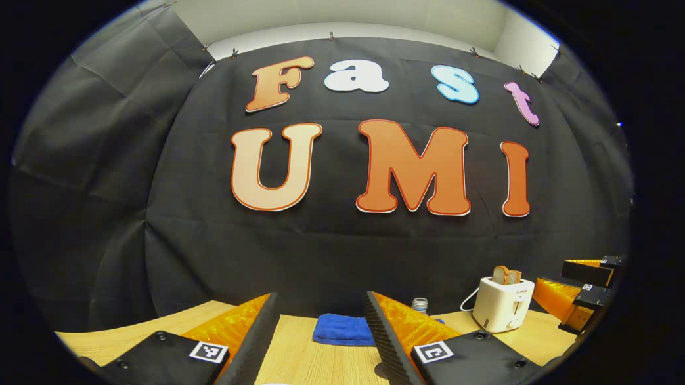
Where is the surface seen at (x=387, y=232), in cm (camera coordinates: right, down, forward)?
(13.1, 12.9, 58.9)

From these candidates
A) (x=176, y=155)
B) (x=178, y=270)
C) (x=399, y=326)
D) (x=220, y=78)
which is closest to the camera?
(x=399, y=326)

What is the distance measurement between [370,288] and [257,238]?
0.393 metres

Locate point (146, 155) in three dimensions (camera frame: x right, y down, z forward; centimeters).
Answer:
(-68.5, -17.0, 49.0)

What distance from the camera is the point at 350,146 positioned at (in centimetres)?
63.4

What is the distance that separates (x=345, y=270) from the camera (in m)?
0.580

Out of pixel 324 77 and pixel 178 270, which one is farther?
pixel 324 77

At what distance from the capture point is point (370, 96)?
0.668 metres

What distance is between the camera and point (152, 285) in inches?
18.37

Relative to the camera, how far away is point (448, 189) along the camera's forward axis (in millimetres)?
584

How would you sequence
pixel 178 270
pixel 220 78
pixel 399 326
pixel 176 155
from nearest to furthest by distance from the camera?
pixel 399 326 < pixel 178 270 < pixel 176 155 < pixel 220 78

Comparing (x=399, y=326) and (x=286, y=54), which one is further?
(x=286, y=54)

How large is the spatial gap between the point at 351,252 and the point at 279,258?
224mm

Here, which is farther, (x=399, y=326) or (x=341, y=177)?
(x=341, y=177)

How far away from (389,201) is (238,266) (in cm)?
53.4

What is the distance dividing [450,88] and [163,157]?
117.4 cm

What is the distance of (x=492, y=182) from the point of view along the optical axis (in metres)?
0.577

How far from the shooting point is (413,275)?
564 mm

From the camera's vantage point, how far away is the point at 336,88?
2.250 ft

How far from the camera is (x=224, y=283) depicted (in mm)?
572

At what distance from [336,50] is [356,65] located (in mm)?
165

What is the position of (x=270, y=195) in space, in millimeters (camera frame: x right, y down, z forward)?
(-222, 8, 627)

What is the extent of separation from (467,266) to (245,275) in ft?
2.361
